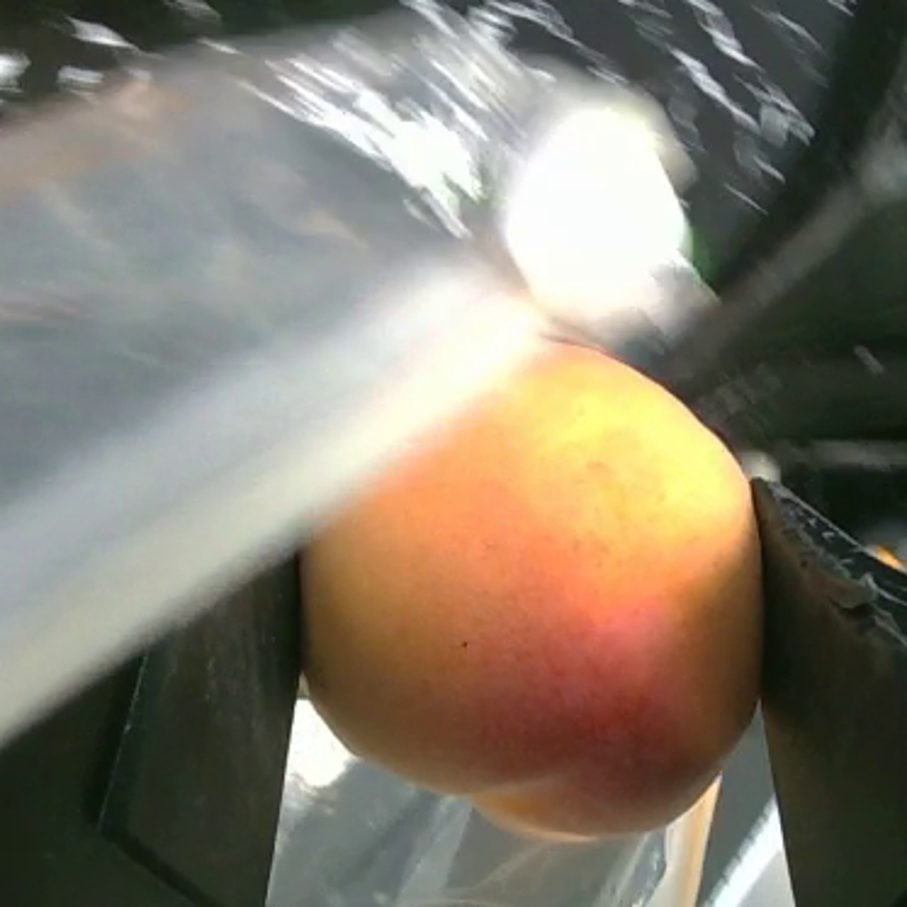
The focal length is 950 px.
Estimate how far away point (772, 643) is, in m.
0.125
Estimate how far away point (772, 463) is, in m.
0.209
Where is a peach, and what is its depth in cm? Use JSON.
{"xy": [533, 609], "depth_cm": 11.0}
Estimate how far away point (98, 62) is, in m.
0.370
